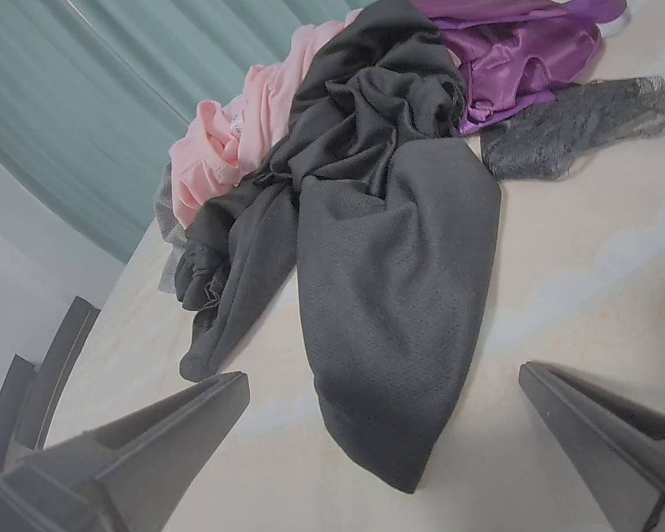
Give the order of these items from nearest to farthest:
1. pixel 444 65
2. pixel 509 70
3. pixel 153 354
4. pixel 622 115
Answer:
pixel 622 115
pixel 509 70
pixel 444 65
pixel 153 354

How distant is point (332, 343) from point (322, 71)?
7.23 inches

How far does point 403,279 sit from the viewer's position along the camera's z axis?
4.39 inches

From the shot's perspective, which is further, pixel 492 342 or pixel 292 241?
pixel 292 241

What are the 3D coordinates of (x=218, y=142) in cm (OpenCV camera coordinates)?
(-10.2, -10.4, 24.0)

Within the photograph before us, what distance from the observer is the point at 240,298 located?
194 millimetres

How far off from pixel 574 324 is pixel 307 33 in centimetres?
29.5

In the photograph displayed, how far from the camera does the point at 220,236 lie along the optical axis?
0.243 m

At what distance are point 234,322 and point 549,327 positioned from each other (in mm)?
175

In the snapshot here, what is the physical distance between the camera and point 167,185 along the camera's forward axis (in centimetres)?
28.5

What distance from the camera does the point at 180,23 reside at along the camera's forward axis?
101.1 centimetres

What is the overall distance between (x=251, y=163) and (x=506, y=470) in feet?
0.833

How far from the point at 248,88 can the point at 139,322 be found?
380 mm

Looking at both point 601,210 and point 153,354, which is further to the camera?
point 153,354

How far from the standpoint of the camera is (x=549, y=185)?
0.102m

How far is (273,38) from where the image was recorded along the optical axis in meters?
1.068

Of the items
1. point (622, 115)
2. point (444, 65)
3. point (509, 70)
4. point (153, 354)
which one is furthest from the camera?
point (153, 354)

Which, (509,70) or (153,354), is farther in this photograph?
(153,354)

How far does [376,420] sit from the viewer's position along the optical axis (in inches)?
3.79

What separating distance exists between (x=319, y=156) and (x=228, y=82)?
140.9cm

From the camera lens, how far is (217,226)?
0.243 metres

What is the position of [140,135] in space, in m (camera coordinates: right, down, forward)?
(-1.124, -0.703, 1.470)

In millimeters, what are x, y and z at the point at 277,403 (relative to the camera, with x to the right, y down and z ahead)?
(-28, 69, 144)
